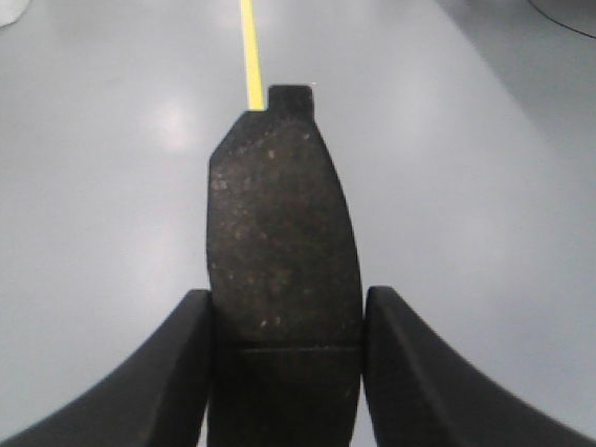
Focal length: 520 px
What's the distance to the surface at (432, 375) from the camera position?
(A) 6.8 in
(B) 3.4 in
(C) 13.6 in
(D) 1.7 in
B
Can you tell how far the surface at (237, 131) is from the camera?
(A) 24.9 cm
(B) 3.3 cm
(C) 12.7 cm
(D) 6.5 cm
C
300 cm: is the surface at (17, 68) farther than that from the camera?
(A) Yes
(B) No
B
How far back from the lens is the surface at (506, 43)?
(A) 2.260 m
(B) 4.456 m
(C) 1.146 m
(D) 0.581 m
A
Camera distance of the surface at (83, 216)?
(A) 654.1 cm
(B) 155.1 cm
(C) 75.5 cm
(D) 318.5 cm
B
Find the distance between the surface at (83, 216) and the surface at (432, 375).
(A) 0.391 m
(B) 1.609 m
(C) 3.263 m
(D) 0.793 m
B
